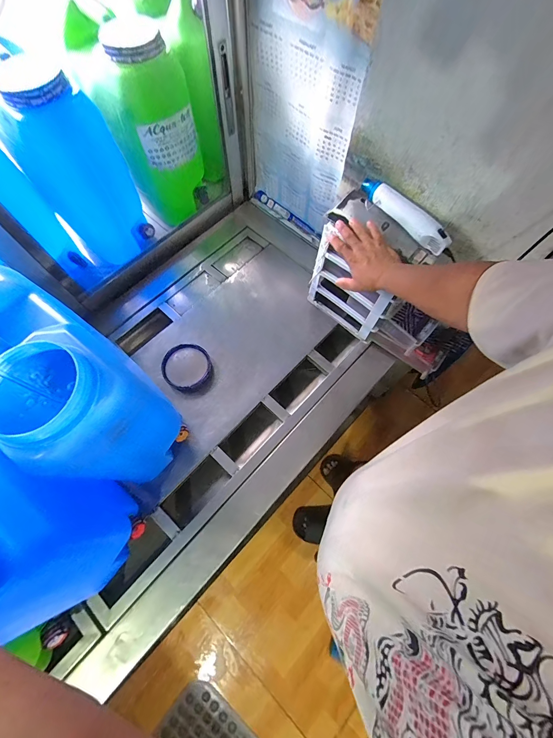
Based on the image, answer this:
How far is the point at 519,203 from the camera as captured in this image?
1.693ft

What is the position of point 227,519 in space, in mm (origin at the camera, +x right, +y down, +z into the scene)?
(-108, 330, 686)

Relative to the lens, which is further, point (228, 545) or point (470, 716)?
point (228, 545)

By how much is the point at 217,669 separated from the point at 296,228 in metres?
1.450

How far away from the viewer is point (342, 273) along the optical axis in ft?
2.371

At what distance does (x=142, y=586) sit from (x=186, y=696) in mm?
716

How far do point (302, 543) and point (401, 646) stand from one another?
101.8 centimetres

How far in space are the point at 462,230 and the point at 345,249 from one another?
0.222 meters

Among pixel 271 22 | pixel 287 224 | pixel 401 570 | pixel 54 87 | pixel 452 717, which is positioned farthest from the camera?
pixel 287 224

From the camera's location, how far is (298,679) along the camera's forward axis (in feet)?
3.409

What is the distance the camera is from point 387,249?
1.953 ft

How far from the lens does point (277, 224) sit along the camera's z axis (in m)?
0.965

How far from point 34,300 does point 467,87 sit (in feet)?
2.263

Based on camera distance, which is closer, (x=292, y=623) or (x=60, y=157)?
(x=60, y=157)

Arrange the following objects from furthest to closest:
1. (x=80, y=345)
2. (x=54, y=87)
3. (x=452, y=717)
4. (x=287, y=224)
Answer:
(x=287, y=224)
(x=54, y=87)
(x=80, y=345)
(x=452, y=717)

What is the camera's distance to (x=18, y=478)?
0.401 meters

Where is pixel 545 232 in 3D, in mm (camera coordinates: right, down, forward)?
(444, -225, 515)

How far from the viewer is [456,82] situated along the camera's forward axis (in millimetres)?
439

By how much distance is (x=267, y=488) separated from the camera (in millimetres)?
721

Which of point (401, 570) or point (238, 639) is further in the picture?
point (238, 639)

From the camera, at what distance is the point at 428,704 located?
0.188m

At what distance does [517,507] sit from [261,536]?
1.122 metres

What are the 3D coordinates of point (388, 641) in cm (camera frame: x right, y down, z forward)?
(8.7, 21.0, 24.1)
